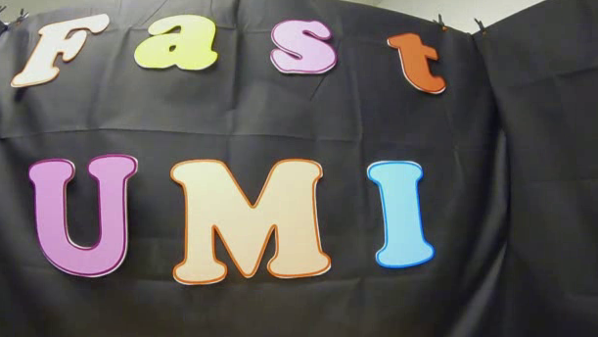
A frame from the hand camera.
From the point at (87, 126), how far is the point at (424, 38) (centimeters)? 116.9 cm
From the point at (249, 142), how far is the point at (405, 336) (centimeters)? 74.7 cm
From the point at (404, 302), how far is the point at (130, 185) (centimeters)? 79.0 cm
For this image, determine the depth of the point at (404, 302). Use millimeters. 759 mm
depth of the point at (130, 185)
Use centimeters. 65.0 cm
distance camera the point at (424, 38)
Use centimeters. 104.7 cm
